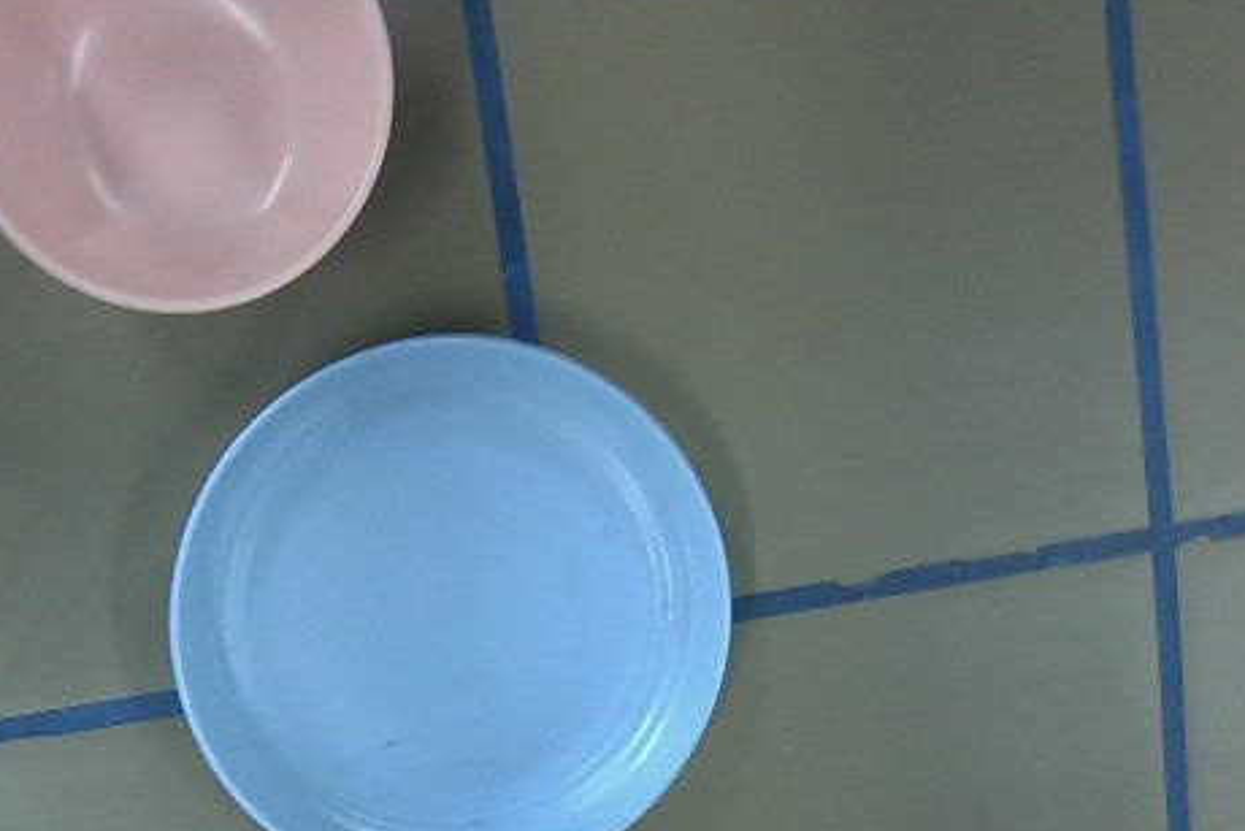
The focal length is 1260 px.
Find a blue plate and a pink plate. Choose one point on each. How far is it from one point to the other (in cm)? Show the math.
Blue plate: at (450, 591), depth ≈ 46.8 cm
Pink plate: at (166, 112), depth ≈ 43.1 cm
Difference across the image ≈ 19.0 cm
Depth difference = 46.8 - 43.1 = 3.7 cm
Straight-line distance = √(difference across the image² + depth difference²) = √(19.0² + 3.7²) = 19.4 cm
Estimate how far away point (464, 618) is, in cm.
47.1
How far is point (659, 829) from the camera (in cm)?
49.4
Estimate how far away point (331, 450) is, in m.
0.45
